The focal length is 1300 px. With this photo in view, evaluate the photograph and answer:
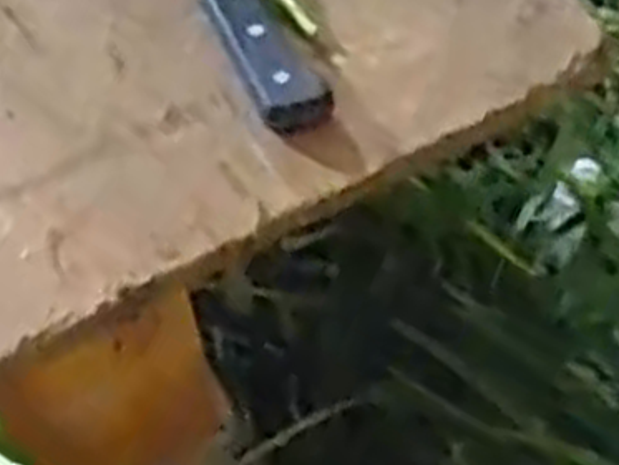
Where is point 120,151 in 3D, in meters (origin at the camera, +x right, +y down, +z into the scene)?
(-0.081, -0.034, 0.554)

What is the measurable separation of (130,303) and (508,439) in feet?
0.593

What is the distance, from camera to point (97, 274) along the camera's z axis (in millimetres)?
513

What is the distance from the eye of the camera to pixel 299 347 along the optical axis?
0.729m

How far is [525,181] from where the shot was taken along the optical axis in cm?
75.7

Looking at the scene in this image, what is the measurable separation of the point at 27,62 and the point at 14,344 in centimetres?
15.4

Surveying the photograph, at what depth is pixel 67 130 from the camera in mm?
561

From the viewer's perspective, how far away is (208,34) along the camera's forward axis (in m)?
0.577

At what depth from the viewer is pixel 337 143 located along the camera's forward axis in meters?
0.540

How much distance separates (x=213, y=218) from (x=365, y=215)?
210mm

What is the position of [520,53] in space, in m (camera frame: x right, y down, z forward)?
(0.092, -0.078, 0.571)

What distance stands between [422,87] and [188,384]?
0.624 ft

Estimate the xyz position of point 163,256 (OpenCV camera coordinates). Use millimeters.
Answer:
(-58, 9, 513)

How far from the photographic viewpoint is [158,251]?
1.687 ft

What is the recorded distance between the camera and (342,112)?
1.805 ft

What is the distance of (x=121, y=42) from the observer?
1.931 feet

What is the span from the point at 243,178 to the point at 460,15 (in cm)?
13.6

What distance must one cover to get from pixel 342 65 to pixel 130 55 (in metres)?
0.096
